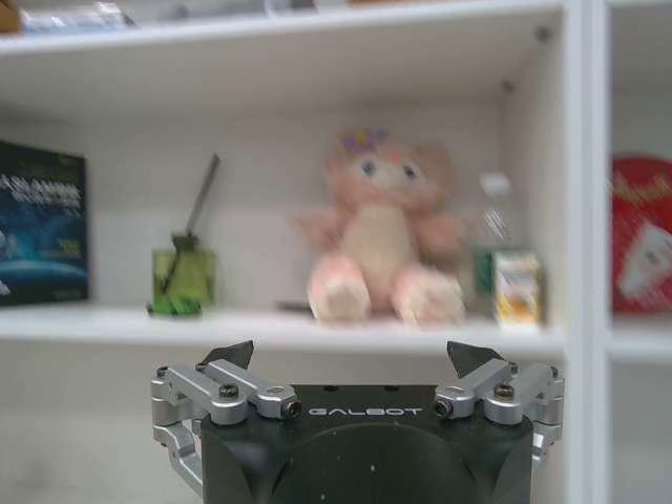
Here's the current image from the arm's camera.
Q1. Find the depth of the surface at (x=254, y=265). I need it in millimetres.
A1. The camera is 678 millimetres from the surface at (x=254, y=265).

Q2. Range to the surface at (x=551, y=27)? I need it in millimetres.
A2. 427 millimetres.

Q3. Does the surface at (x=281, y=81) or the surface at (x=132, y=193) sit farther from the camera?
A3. My answer is the surface at (x=132, y=193).

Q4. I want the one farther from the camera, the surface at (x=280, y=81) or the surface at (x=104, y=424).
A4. Looks like the surface at (x=104, y=424).

